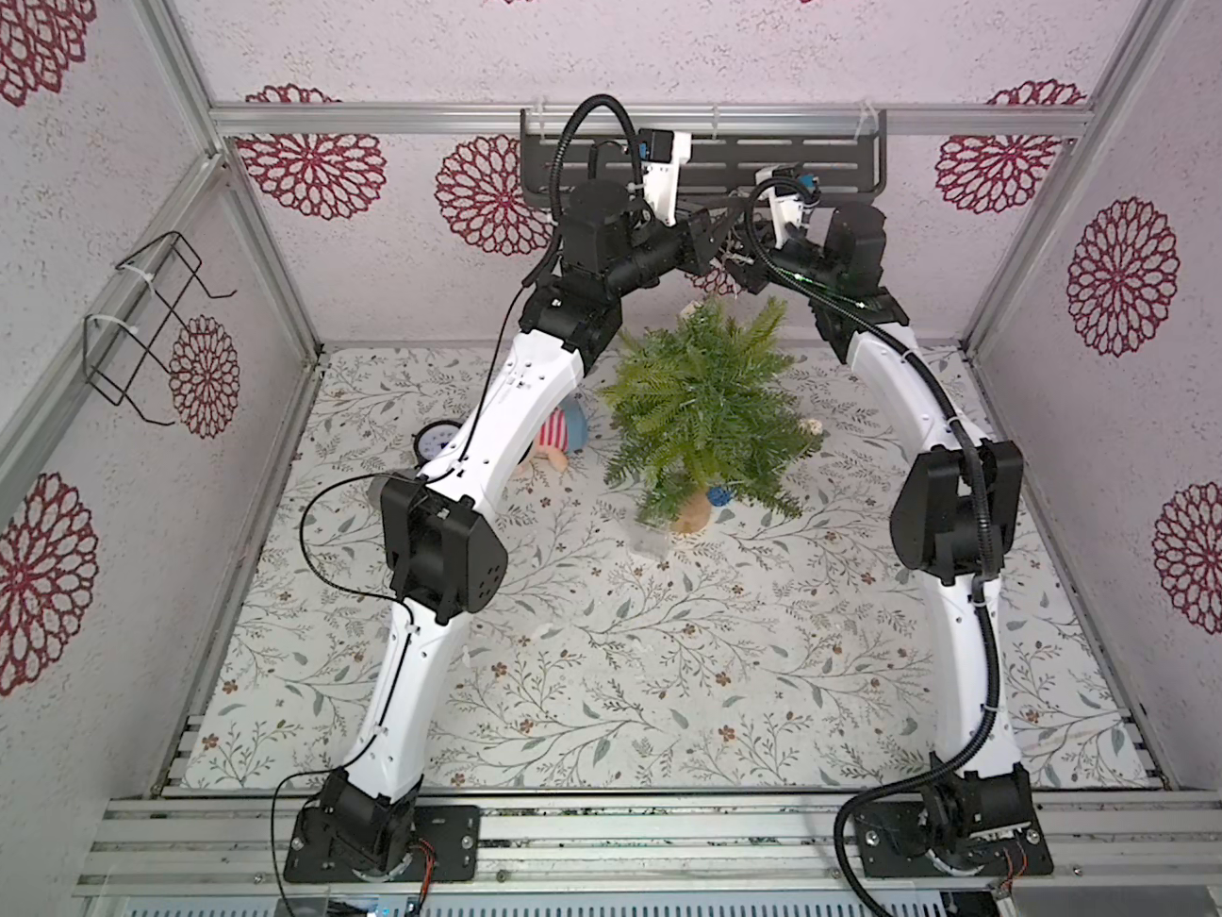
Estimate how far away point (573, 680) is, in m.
0.87
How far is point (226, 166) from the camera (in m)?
0.97
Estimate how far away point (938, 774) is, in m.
0.66
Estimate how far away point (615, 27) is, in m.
0.87
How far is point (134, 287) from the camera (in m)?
0.78
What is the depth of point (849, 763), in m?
0.81
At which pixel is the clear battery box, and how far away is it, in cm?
(639, 539), 96.2 cm
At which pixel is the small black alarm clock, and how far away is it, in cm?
(434, 436), 107.5 cm
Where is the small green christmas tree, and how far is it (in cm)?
(702, 407), 76.4 cm
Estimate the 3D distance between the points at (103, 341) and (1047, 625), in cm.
117.0
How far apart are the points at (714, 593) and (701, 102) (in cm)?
66.1
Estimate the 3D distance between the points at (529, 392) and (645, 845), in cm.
52.2
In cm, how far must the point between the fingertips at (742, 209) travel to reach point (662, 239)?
11.9
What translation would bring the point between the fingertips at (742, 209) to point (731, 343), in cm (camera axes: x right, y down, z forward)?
-0.8, 14.5, 2.8
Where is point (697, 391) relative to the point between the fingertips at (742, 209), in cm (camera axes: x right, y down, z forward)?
-5.1, 20.0, -0.6
